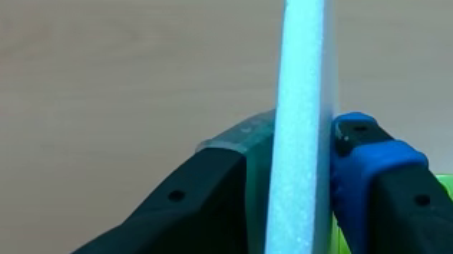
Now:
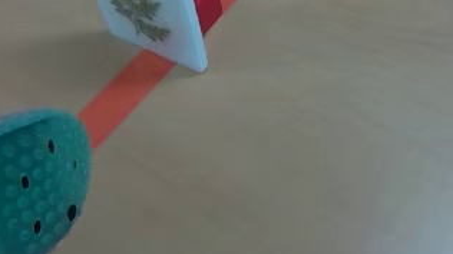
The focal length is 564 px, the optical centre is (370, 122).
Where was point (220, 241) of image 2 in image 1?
out of view
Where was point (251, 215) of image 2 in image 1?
out of view
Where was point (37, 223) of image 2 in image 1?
on the gripper
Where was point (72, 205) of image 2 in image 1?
on the gripper
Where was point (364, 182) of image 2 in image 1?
[45, 199]
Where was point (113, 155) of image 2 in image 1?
out of view
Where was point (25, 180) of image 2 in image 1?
out of view
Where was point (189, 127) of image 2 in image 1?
out of view
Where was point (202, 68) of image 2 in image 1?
out of view
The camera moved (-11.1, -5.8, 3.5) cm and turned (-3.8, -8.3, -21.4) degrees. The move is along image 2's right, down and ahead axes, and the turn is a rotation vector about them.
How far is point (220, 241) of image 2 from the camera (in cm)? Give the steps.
In image 1: out of view, so can't triangulate
Depth by eye ~ 22.9 cm
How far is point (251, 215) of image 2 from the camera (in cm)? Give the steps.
In image 1: out of view, so can't triangulate
Depth by eye ~ 23.5 cm
